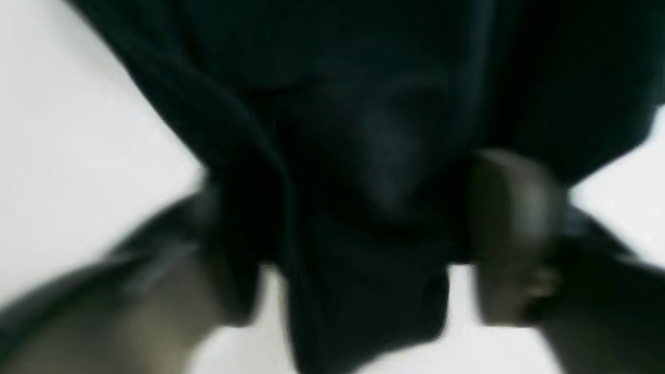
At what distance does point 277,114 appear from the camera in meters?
0.11

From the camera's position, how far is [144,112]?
113 millimetres

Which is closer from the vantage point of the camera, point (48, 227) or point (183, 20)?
point (183, 20)

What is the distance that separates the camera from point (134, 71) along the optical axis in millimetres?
105

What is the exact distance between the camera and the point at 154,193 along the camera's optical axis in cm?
12.5

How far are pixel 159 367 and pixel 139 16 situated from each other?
0.08 meters

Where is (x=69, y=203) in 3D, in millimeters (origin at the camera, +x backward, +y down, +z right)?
(-132, 5, -77)

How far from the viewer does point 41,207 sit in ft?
0.44

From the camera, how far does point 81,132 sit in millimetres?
123

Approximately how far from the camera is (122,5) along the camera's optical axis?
10.0 centimetres

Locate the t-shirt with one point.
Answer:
[364,303]

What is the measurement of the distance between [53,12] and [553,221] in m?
0.13

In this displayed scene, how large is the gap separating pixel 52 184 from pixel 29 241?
0.02 metres

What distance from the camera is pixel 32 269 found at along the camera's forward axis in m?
0.14

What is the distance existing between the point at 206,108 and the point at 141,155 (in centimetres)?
2.9

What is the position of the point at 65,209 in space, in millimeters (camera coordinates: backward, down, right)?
(-133, 7, -79)

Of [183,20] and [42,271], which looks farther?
[42,271]
